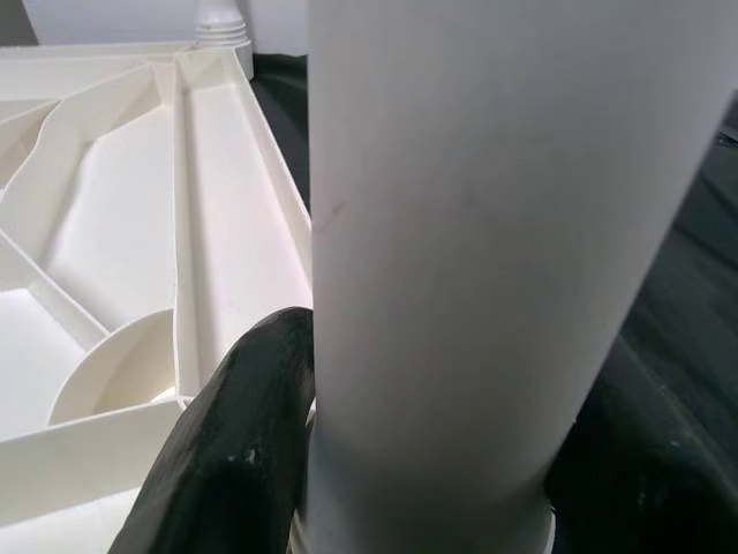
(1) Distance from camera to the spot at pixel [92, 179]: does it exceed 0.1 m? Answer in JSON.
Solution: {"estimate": true}
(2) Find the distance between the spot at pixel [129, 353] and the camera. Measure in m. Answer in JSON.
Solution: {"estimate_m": 0.13}
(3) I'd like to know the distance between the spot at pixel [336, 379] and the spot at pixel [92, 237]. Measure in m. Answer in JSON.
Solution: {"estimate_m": 0.19}
